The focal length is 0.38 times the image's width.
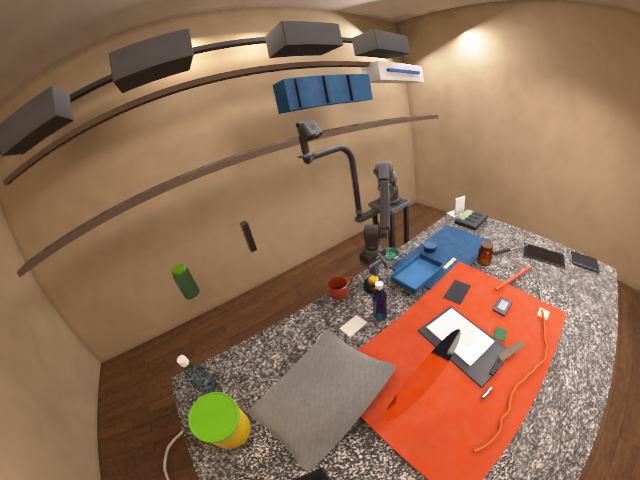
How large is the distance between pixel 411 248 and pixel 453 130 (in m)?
2.147

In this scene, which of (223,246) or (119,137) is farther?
(223,246)

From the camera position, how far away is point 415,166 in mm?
3183

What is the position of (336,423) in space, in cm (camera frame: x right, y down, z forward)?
(4.5, 50.0, 53.2)

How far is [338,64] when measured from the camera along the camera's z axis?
1.585m

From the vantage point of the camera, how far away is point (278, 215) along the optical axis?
229.6 centimetres

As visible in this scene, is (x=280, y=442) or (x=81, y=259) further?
(x=81, y=259)

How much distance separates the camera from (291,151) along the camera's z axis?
2.145 meters

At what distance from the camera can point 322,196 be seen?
250.6cm

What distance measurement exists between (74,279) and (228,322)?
151.8cm

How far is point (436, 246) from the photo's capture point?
1106 mm

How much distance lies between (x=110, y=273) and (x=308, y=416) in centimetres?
201.4

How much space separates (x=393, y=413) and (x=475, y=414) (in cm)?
28.8

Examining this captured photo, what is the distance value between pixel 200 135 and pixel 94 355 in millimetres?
2437

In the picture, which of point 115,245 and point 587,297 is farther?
point 115,245

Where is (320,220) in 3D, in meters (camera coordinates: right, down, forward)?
(0.005, -0.208, 2.594)

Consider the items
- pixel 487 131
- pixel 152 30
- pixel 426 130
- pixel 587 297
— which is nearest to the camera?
pixel 587 297

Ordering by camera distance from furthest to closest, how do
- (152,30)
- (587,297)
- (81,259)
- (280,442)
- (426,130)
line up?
(426,130) > (81,259) > (152,30) > (587,297) > (280,442)

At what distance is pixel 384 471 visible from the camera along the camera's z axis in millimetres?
396

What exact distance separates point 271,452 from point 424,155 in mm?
3406

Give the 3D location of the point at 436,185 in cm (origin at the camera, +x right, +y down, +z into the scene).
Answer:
(159.5, -74.6, 301.8)

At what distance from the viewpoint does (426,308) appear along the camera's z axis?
2.748ft

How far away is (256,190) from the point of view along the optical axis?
2089mm
